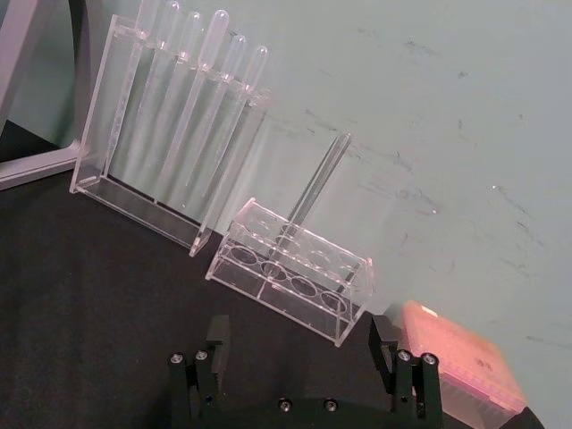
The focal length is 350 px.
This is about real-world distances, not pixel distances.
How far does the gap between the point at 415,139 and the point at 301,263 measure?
0.612 feet

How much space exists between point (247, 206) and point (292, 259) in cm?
9.3

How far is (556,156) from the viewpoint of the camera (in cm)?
34.3

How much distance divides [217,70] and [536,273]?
40.1cm

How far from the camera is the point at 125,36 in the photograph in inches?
12.64

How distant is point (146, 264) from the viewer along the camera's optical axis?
335 mm

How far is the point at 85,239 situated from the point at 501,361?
439 mm

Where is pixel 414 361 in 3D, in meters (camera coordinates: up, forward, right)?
(-0.058, 0.139, 0.052)

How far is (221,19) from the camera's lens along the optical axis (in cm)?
30.6

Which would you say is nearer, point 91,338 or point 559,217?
point 91,338

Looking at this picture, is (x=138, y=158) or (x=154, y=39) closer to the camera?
(x=154, y=39)

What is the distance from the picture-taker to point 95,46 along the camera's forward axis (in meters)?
0.359

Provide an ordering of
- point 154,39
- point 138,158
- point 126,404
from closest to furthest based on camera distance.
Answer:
point 126,404 → point 154,39 → point 138,158

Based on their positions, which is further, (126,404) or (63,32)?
(63,32)

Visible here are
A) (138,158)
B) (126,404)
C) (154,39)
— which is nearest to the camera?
(126,404)

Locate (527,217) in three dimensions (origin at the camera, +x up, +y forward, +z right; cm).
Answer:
(-0.3, 36.7, 25.7)

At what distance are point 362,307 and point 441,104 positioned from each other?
21.7 centimetres

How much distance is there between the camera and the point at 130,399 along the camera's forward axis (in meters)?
0.223

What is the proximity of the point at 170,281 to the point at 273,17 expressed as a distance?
28.0 centimetres

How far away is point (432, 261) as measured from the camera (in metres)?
0.405

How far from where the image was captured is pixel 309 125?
1.251ft

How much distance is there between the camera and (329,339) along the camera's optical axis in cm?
36.1

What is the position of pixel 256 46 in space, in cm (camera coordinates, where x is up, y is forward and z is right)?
(17.6, 36.5, -2.8)
